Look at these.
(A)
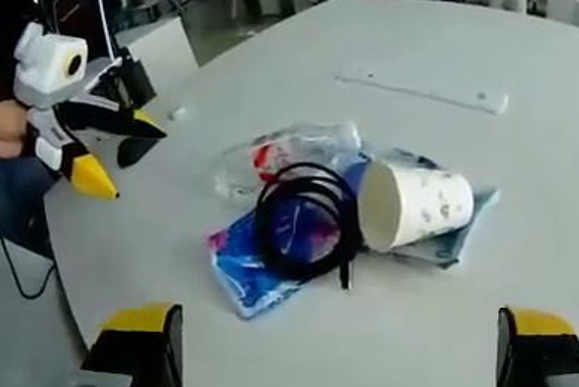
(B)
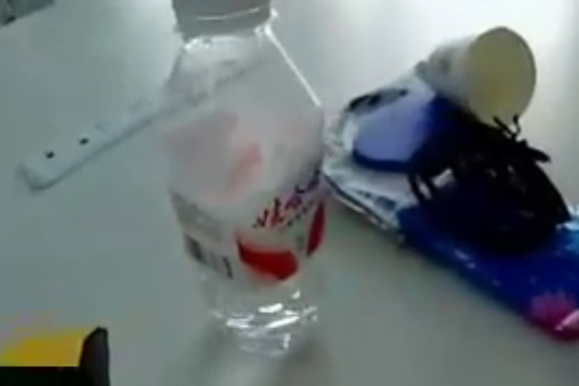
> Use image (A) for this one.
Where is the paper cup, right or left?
right
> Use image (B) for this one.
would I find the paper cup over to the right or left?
right
